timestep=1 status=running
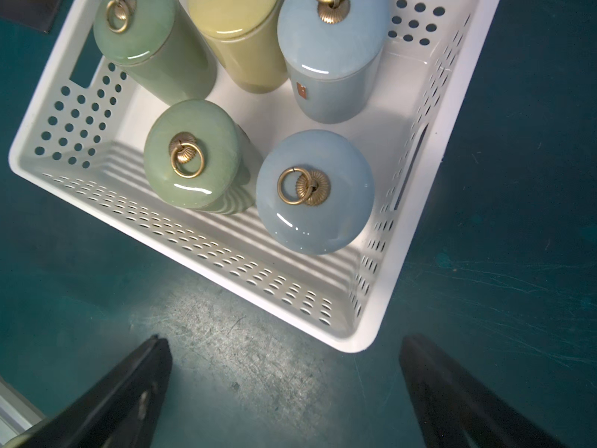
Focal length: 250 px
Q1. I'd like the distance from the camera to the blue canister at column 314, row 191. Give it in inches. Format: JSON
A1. {"estimate_in": 6.3}

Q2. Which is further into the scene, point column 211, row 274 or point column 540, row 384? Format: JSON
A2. {"estimate": "point column 540, row 384"}

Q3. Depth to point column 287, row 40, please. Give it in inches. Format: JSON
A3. {"estimate_in": 6.9}

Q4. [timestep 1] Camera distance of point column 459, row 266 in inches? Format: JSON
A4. {"estimate_in": 9.4}

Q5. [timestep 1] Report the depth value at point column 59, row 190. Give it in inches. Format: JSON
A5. {"estimate_in": 7.7}

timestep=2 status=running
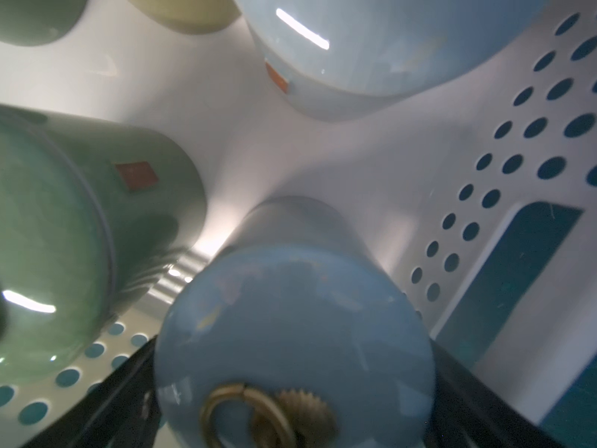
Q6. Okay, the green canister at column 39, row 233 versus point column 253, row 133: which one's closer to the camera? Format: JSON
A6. {"estimate": "green canister at column 39, row 233"}

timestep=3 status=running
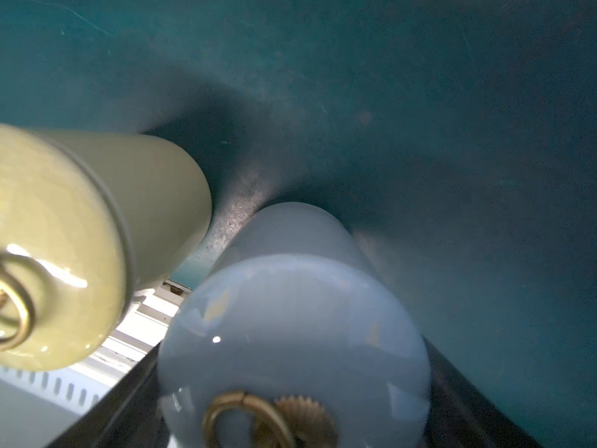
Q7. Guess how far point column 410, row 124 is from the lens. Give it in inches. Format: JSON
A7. {"estimate_in": 5.9}

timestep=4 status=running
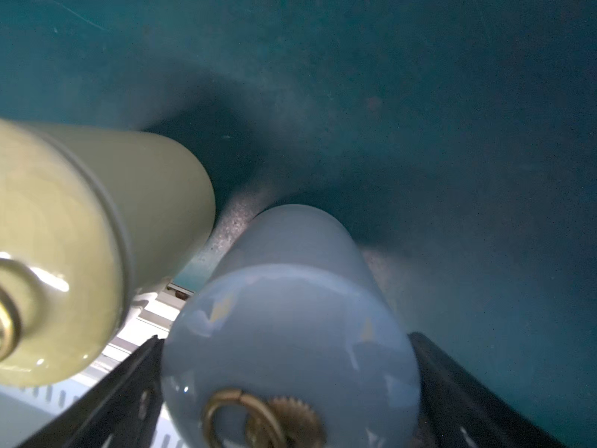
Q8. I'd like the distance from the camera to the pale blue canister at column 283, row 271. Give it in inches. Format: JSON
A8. {"estimate_in": 2.7}

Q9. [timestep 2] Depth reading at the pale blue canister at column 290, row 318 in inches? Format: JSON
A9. {"estimate_in": 2.5}

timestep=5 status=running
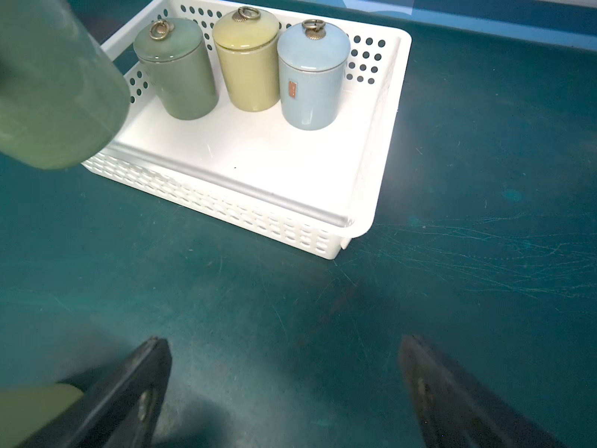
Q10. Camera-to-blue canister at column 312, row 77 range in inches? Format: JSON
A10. {"estimate_in": 10.4}

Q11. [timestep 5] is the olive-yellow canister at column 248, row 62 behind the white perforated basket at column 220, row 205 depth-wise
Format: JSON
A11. {"estimate": true}

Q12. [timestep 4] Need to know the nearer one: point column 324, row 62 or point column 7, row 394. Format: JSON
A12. {"estimate": "point column 324, row 62"}

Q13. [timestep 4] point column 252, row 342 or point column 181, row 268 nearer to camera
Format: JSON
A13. {"estimate": "point column 252, row 342"}

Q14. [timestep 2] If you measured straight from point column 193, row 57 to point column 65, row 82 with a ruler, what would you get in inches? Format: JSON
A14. {"estimate_in": 2.9}

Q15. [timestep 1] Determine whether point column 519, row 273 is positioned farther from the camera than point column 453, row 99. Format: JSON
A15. {"estimate": true}

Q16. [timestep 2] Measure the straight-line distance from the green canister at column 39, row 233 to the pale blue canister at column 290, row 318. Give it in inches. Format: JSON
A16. {"estimate_in": 2.5}

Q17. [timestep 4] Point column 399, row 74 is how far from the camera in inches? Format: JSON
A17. {"estimate_in": 5.4}

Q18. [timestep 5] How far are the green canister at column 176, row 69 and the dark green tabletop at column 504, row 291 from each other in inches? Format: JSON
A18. {"estimate_in": 16.0}

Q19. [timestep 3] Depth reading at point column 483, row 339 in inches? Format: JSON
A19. {"estimate_in": 7.3}

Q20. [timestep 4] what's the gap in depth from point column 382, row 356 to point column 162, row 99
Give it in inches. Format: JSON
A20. {"estimate_in": 2.7}

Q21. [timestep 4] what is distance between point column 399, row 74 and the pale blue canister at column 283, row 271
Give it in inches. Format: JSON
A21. {"estimate_in": 5.0}

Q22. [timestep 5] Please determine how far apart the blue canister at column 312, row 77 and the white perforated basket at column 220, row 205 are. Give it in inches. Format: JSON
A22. {"estimate_in": 6.3}

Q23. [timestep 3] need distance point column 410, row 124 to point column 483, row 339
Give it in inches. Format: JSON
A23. {"estimate_in": 5.8}

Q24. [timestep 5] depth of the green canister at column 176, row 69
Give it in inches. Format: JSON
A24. {"estimate_in": 10.7}

